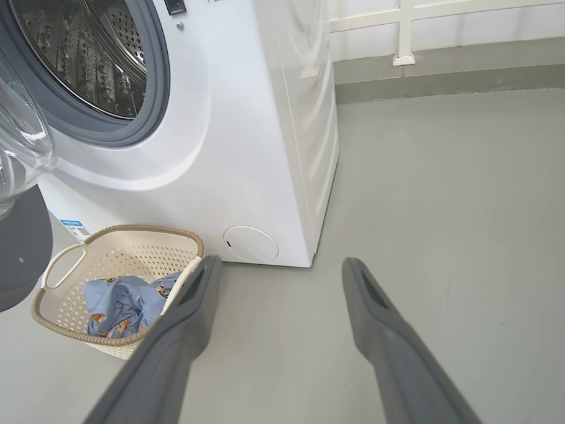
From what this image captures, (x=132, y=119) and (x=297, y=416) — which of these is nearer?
(x=297, y=416)

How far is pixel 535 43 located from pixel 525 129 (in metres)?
0.420

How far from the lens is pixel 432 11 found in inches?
34.46

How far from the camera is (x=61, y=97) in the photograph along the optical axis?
0.484 metres

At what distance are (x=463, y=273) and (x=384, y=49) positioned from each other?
0.816 metres

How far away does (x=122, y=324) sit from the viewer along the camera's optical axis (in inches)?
19.24

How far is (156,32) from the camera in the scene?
336 mm

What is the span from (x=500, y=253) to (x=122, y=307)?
629 millimetres

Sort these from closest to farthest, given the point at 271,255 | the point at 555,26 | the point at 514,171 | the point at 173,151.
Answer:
1. the point at 173,151
2. the point at 271,255
3. the point at 514,171
4. the point at 555,26

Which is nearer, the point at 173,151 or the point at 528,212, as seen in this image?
the point at 173,151

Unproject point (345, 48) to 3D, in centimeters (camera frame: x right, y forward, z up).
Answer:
(21.3, 104.2, 55.3)

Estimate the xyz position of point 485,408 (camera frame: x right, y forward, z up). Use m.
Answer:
(0.239, 0.358, -0.232)

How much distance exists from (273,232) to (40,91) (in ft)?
1.405

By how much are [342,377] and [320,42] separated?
1.724ft

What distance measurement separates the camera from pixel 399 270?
526 mm

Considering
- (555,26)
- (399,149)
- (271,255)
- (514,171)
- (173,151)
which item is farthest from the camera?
(555,26)

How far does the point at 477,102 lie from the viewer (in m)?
0.863

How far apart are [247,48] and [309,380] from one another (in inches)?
16.61

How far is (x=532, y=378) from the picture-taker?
37.0cm

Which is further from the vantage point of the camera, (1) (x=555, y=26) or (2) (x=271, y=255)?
(1) (x=555, y=26)

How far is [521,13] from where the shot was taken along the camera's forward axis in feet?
3.008

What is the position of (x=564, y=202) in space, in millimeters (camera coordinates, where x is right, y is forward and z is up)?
(508, 554, 16)

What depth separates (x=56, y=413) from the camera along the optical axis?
0.454m
